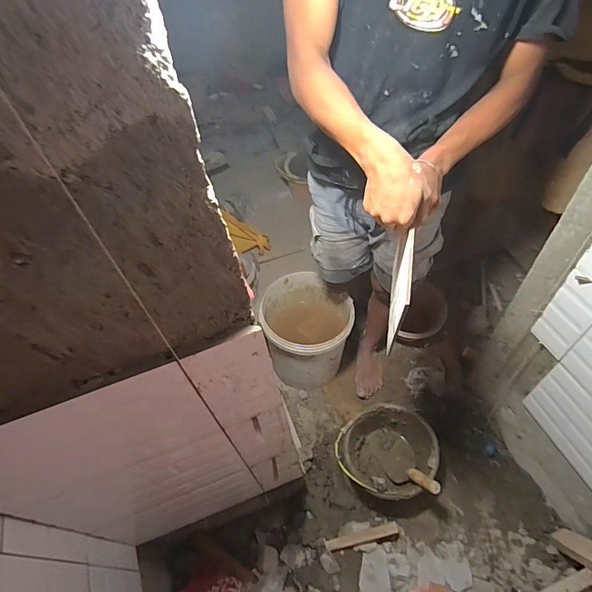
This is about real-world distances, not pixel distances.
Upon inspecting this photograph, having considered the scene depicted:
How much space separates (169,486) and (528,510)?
3.818ft

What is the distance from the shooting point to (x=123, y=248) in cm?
36.5

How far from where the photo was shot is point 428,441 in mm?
1227

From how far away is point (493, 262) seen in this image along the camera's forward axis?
5.865 ft

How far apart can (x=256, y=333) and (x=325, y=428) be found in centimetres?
105.2

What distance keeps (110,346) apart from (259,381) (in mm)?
241

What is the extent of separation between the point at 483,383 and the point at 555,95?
0.975 metres

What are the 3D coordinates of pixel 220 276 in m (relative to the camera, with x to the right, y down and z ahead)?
(-0.086, -0.022, 0.441)

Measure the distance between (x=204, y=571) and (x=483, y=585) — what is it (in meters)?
0.873

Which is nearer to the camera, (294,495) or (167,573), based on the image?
(167,573)

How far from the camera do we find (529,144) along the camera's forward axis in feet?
4.097

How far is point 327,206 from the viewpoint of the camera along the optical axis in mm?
951

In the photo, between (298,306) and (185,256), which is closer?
(185,256)

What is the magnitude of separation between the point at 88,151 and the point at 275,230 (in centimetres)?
192.9

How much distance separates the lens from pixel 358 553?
1.254 metres

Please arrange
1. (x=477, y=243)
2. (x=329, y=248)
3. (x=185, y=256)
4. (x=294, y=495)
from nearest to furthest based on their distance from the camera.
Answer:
(x=185, y=256) → (x=329, y=248) → (x=294, y=495) → (x=477, y=243)

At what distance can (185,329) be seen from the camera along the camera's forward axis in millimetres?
486

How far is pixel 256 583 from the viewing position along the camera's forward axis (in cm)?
119.8

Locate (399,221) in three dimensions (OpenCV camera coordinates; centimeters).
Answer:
(15.5, -11.1, 57.8)

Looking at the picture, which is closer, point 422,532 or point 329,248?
point 329,248

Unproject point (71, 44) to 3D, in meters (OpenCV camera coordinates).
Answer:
(-0.141, -0.158, 0.242)

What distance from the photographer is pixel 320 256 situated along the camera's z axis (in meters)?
1.134

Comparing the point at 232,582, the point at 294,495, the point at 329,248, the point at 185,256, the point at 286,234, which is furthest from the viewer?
the point at 286,234
